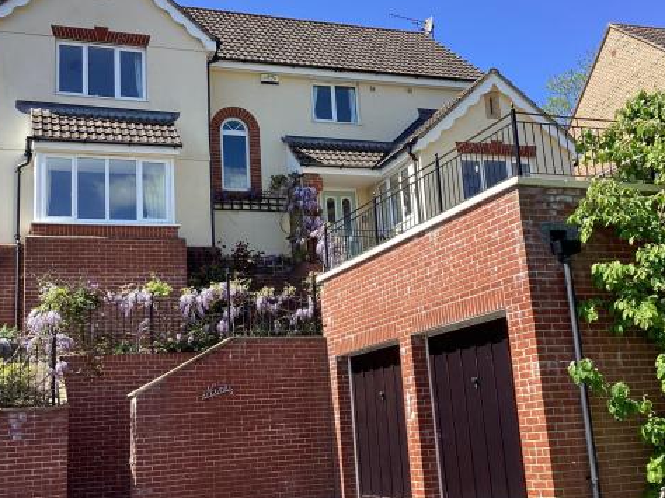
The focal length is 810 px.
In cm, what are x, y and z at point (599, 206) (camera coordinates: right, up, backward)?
(281, 44, -861)

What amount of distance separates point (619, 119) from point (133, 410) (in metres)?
7.51

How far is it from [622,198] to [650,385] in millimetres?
1998

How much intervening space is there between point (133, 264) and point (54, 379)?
5.18 meters

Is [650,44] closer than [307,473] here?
No

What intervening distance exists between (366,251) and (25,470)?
5442 mm

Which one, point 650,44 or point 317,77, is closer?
point 317,77

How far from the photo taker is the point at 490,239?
9049 millimetres

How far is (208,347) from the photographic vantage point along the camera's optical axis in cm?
1346

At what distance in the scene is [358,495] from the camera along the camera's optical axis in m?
12.2

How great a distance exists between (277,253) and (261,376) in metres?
6.93

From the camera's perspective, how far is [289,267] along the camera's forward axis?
1809 centimetres

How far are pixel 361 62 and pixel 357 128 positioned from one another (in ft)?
7.18

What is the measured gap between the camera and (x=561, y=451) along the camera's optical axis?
26.8 ft

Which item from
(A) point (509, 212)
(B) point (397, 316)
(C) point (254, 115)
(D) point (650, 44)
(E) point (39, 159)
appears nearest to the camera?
(A) point (509, 212)

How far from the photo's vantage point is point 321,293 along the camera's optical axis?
13.4m

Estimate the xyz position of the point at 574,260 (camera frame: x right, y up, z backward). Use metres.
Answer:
(2.59, -0.12, -8.77)

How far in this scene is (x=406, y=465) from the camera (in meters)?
10.9

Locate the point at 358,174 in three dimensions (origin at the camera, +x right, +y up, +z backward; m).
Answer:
(0.62, 1.78, -19.50)

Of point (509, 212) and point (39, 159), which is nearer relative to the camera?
point (509, 212)

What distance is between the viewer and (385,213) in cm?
1871

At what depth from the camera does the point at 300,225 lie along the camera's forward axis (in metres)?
18.8

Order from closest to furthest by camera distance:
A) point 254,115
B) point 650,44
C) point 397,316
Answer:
1. point 397,316
2. point 254,115
3. point 650,44
